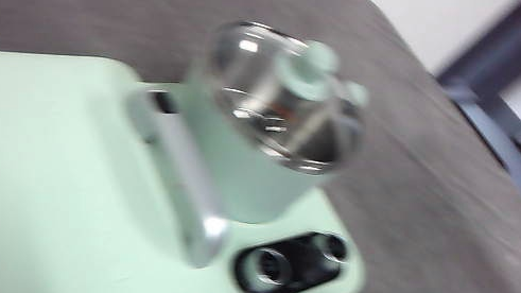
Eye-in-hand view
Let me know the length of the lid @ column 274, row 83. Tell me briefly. It measures roughly 15.0 centimeters.
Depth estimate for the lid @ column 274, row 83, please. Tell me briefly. 38.8 centimeters.
